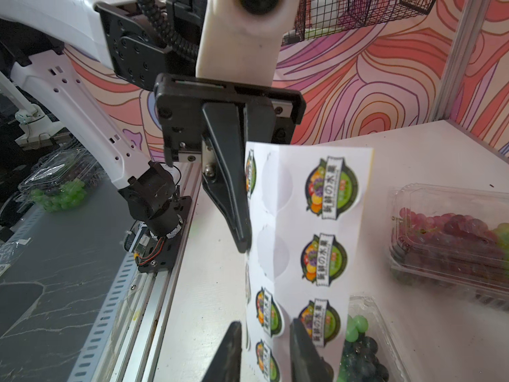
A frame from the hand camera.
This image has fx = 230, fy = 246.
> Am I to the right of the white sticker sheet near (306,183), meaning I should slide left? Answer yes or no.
No.
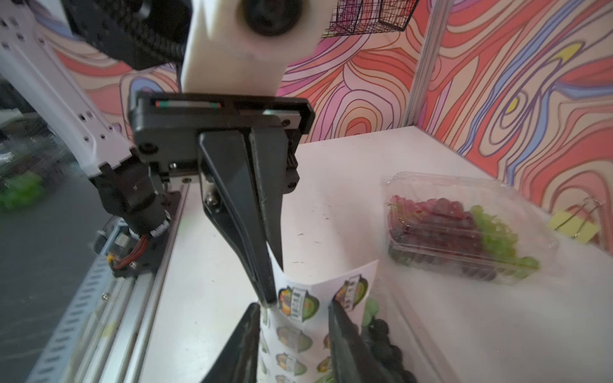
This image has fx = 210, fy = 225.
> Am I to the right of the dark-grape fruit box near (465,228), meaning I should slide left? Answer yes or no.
No.
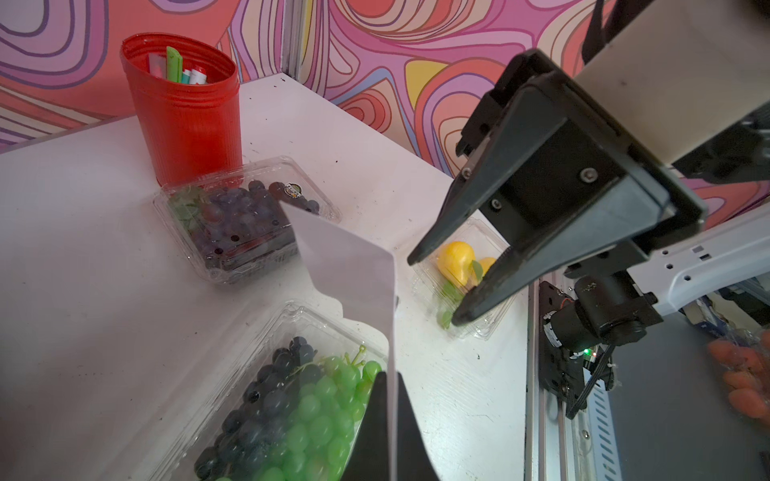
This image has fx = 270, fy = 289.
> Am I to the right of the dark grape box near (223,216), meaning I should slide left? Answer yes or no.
Yes.
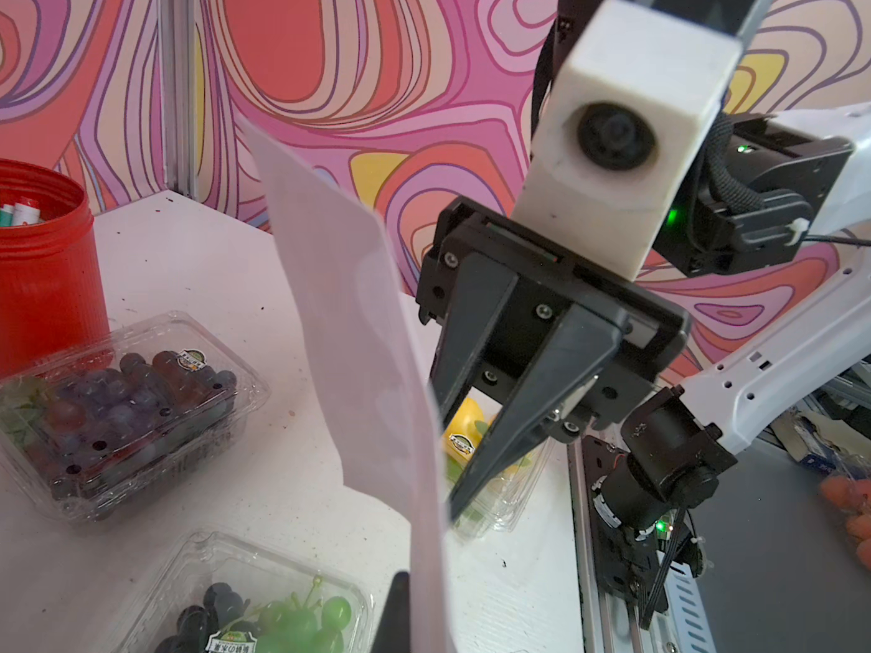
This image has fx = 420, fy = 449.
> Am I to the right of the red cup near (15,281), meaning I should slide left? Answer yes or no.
Yes.
